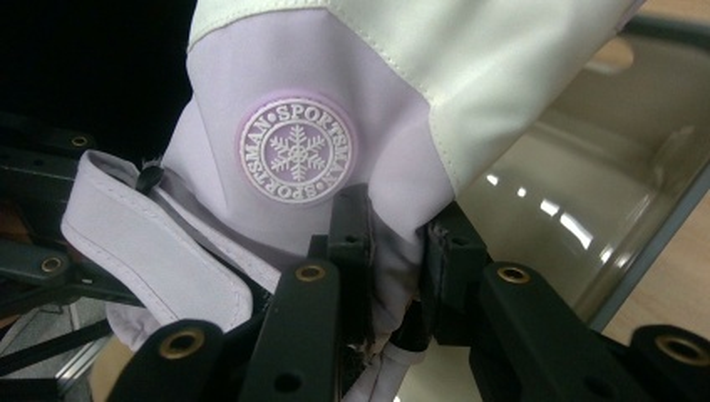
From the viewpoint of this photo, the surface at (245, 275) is nine centimetres away.
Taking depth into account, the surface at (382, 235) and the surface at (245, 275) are four centimetres apart.
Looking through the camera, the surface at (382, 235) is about nine centimetres away.
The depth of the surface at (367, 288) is eight centimetres.
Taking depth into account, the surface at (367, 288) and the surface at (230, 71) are six centimetres apart.
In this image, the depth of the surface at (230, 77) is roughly eight centimetres.
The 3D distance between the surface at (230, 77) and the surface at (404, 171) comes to four centimetres.
